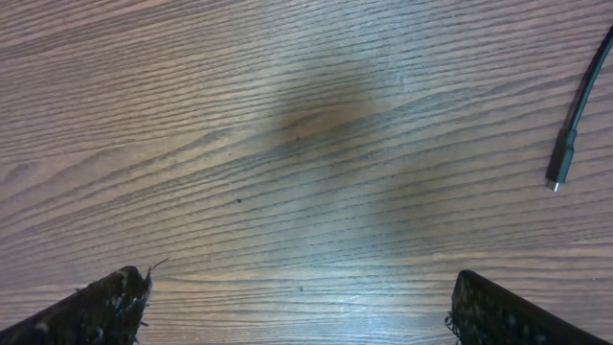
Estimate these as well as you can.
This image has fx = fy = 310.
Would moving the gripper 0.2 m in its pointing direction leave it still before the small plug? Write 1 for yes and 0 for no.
0

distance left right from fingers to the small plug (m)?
0.169 m to the right.

